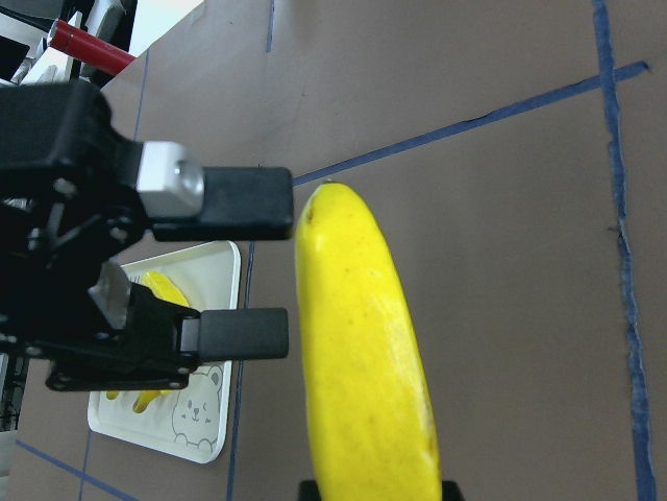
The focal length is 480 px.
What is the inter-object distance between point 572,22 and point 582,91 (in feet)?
0.195

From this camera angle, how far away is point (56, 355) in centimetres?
20.7

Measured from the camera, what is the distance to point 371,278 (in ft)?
0.429

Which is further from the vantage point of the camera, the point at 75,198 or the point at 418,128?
the point at 418,128

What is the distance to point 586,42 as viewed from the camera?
0.355 meters

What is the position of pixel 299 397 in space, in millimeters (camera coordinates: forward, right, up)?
(485, -35, -149)

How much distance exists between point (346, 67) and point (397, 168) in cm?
15.8

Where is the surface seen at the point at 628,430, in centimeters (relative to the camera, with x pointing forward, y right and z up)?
(28.8, 17.7, -10.9)

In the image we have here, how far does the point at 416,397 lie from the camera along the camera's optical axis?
117 millimetres

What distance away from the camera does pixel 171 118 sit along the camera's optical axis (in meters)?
0.830

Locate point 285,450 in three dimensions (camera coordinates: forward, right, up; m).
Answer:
(0.483, -0.050, -0.202)

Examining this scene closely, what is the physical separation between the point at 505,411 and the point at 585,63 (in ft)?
0.850

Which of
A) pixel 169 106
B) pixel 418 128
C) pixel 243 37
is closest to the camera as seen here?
pixel 418 128

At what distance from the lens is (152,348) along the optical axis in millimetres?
233

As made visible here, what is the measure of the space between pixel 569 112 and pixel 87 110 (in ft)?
1.072

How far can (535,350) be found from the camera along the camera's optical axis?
0.336m

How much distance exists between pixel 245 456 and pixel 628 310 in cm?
40.2

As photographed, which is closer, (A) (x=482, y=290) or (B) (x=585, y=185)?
(B) (x=585, y=185)

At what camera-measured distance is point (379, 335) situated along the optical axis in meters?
0.123

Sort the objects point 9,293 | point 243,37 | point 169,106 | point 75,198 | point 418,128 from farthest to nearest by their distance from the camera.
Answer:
point 169,106, point 243,37, point 418,128, point 9,293, point 75,198

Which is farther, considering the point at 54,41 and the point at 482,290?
the point at 54,41

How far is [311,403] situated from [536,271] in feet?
0.878

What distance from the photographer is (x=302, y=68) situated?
59.4 cm
